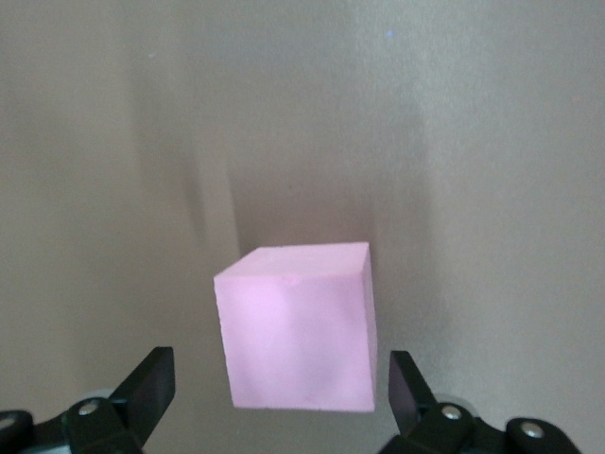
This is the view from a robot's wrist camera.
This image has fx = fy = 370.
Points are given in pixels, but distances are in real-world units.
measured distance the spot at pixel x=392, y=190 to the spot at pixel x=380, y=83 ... 5.4 centimetres
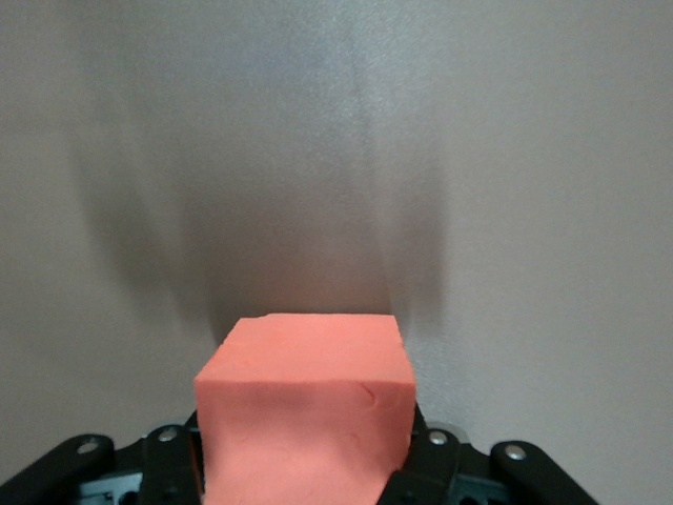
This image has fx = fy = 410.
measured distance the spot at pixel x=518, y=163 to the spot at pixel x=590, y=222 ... 3.9 centimetres
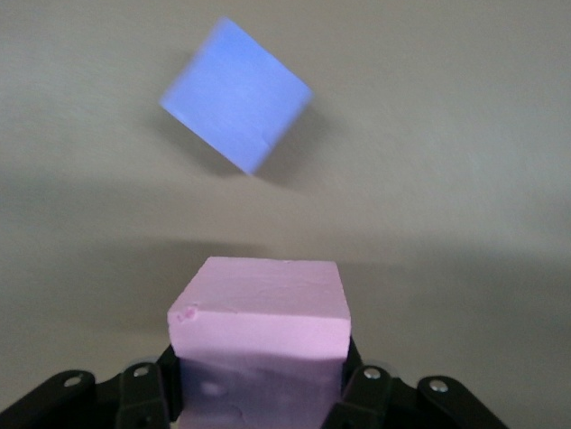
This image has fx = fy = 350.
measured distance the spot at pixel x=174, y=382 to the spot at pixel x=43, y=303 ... 18.8 centimetres
